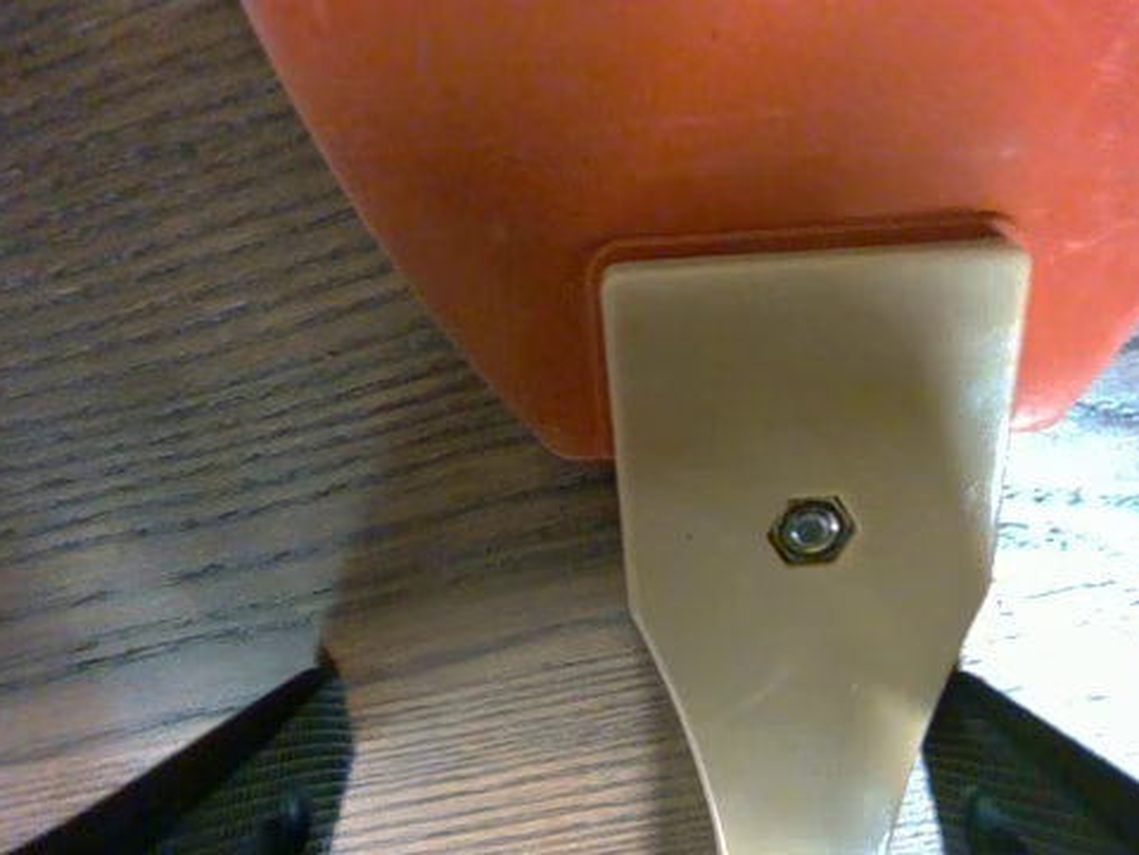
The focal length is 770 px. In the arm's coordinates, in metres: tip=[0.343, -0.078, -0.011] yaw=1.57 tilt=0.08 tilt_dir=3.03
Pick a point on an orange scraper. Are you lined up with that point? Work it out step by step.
Orange scraper: at (786, 229)
Spot straight below the gripper: (627, 699)
Error right in the picture ≈ 0.013 m
Error up in the picture ≈ 0.058 m
Picture right, in the arm's axes = (cos(yaw), sin(yaw)) = (cos(1.57), sin(1.57)) = (0.001, 1.000)
Picture up, in the arm's axes = (-sin(yaw), cos(yaw)) = (-1.000, 0.001)
Move = error right * picture right + error up * picture up = 0.013 * (0.001, 1.000) + 0.058 * (-1.000, 0.001) = (-0.058, 0.013) m
New position = tip + move = (0.343, -0.078) + (-0.058, 0.013) = (0.285, -0.065) m
Length of the move = sqrt((-0.058)^2 + 0.013^2) = 0.059 m
Lined up (within 0.02 m)? 0.059 >= 0.02, so no
